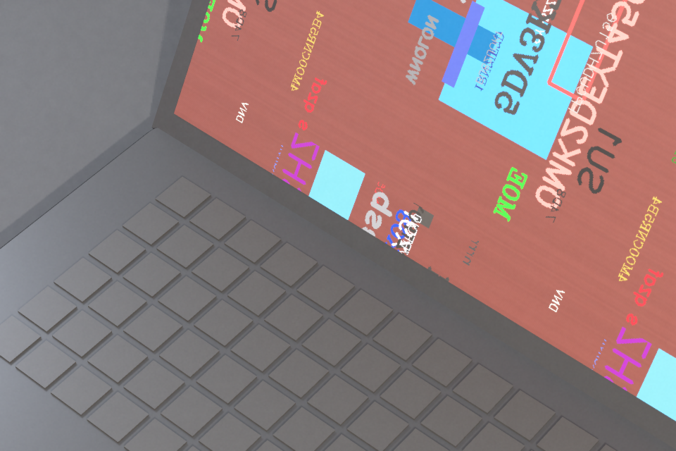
Compute the depth of the surface at <433, 147> in camera coordinates.
Answer: 67.3 cm.
Along the viewing direction, how far away is the surface at <39, 244>?
Answer: Somewhere near 70.5 cm.
Report the point-to-point distance between the surface at <384, 253> and the surface at <39, 244>.
Answer: Somewhere around 13.8 cm.
From where this photo was taken, how far away is the surface at <332, 131>?
Answer: 69.8 cm, roughly.
How far away from the viewer does the surface at <265, 364> sit?
Answer: Somewhere near 66.2 cm.
